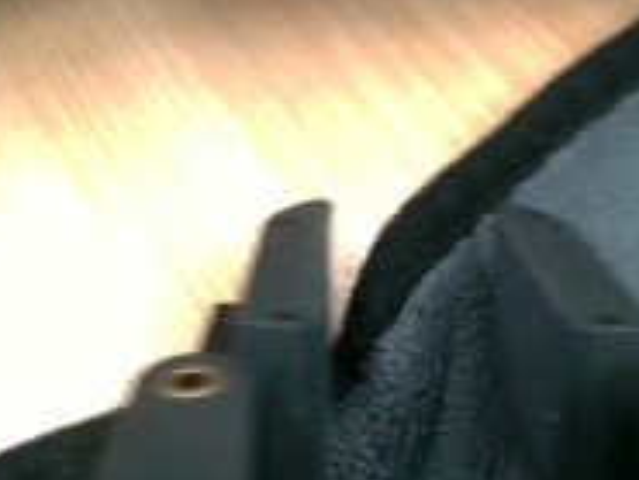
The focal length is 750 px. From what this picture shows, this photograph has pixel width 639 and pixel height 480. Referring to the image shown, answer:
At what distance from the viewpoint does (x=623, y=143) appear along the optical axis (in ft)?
0.362

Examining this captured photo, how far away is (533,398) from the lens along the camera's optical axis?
79 mm

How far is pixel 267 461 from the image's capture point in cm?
7.3

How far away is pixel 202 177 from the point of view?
0.409 ft

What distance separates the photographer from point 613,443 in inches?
2.80

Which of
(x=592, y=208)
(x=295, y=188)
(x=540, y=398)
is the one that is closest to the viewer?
(x=540, y=398)

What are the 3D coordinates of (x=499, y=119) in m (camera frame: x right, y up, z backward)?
(0.032, 0.021, -0.131)

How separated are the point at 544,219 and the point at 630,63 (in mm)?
38

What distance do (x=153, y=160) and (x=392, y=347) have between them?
0.185 ft

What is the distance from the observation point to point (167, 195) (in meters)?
0.123

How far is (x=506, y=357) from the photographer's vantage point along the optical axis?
8.9 cm

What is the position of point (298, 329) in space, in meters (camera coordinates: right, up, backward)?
(-0.002, -0.009, -0.072)

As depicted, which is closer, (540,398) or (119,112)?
(540,398)

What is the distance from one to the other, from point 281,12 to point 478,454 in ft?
0.301

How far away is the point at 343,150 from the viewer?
12.8cm

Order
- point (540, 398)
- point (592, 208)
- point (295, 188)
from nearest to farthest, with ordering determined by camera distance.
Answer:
point (540, 398), point (592, 208), point (295, 188)

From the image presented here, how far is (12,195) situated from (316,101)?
53mm

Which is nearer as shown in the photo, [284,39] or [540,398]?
[540,398]

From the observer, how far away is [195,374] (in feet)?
0.226

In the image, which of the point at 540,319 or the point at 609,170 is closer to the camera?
the point at 540,319

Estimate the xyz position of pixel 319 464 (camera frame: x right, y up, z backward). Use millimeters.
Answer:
(0, -22, -75)

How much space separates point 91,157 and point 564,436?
0.289ft
